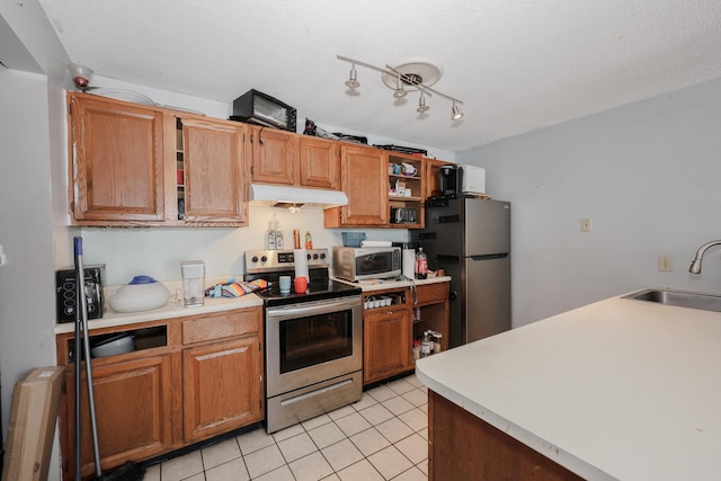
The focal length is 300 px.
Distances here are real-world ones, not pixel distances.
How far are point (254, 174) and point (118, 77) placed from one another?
102 cm

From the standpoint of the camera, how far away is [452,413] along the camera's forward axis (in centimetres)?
82

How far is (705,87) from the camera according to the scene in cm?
202

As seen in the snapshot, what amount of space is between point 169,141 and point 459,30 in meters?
1.80

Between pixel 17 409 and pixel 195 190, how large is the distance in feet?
4.26

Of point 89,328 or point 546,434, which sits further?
point 89,328

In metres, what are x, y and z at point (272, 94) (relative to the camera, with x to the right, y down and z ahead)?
(-0.66, -1.09, 2.21)

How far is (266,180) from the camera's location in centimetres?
220

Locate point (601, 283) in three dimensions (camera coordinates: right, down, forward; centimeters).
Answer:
(203, 36, 251)

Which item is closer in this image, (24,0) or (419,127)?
(24,0)

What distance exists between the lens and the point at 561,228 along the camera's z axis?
2768 millimetres

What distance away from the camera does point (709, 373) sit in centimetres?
83

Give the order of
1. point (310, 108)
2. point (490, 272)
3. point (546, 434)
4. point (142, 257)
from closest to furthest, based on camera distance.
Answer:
point (546, 434), point (142, 257), point (310, 108), point (490, 272)

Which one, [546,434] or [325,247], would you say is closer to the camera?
[546,434]

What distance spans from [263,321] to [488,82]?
2184 millimetres

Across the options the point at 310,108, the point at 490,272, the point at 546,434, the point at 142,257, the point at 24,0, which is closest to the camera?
the point at 546,434

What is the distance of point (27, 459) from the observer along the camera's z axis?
1191mm

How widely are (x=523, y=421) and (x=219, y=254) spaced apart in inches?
87.1

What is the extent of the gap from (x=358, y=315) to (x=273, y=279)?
2.48 feet

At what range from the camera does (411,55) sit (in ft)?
5.52

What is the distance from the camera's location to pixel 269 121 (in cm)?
219

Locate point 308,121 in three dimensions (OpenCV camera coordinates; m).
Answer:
(-0.43, -0.98, 2.44)

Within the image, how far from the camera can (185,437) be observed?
5.68ft
